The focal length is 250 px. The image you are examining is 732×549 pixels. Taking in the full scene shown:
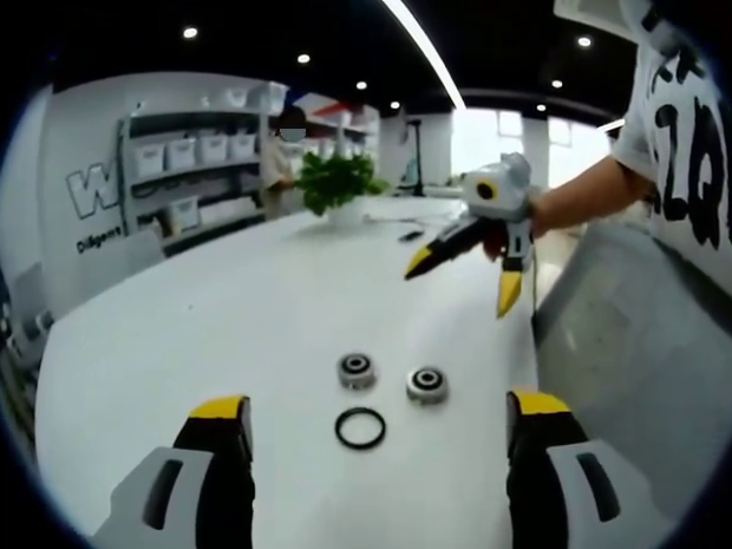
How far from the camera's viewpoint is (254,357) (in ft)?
0.96

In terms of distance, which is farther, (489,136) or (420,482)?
(489,136)

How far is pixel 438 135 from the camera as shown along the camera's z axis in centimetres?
433.8

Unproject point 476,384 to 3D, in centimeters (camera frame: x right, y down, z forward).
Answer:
(11.7, 11.7, 23.1)

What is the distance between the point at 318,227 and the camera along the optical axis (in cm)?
101.4

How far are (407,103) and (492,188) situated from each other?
17.880ft

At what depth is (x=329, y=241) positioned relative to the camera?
792 mm

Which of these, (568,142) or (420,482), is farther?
(568,142)

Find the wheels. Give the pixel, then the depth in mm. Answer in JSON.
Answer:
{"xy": [355, 368], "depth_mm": 247}

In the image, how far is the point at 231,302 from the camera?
43.5cm

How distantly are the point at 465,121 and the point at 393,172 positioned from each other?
1.87m

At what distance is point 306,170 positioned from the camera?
84.8 centimetres

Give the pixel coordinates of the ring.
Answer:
[360, 429]

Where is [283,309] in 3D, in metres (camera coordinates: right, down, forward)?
(-0.138, 0.059, 0.405)

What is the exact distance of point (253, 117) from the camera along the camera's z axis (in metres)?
2.02

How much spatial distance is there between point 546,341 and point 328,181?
0.79 m

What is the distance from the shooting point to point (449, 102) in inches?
157.01

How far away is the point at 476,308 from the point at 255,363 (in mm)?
334

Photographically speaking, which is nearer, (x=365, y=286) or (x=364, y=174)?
(x=365, y=286)
